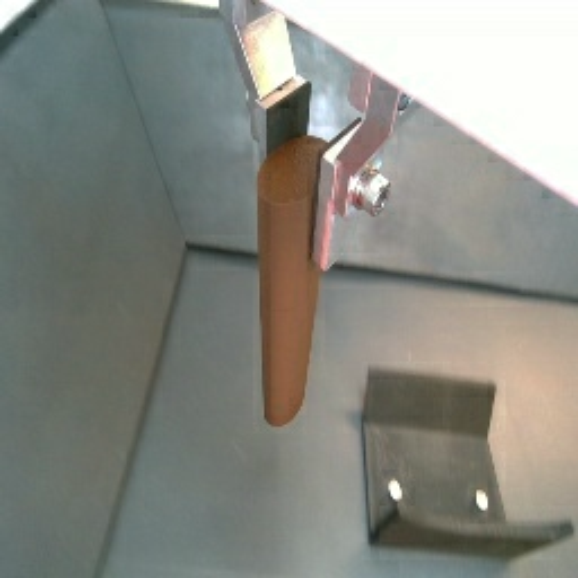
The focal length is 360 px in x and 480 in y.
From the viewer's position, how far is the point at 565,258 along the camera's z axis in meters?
0.420

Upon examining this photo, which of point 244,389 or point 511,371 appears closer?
point 244,389

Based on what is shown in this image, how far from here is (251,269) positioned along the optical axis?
1.374 feet

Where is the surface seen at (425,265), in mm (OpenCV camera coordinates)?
(171, -23, 420)

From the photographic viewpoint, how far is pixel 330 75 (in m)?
0.402

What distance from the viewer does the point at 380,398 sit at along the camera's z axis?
32.5 centimetres

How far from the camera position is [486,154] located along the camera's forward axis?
406 mm

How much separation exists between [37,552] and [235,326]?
8.31 inches

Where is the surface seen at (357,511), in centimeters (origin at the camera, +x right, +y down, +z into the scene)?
(6.4, 14.0, 29.8)

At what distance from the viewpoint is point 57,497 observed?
9.84 inches

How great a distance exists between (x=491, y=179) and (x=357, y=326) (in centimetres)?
20.5

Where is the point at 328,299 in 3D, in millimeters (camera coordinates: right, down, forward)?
(53, 7, 405)

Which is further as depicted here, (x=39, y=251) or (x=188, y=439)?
(x=188, y=439)

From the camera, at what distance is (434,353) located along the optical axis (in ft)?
1.245

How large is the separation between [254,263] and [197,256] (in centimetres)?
6.8

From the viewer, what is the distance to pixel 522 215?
41.3cm

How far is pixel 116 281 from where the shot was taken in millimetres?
331

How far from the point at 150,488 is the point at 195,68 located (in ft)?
1.094

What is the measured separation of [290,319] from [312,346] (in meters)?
0.213

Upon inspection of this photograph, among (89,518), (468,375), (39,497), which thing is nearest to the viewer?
(39,497)

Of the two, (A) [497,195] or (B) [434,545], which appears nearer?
(B) [434,545]

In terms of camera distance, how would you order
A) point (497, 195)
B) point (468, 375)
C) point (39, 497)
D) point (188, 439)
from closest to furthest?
point (39, 497) < point (188, 439) < point (468, 375) < point (497, 195)

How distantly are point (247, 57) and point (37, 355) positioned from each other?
0.243m
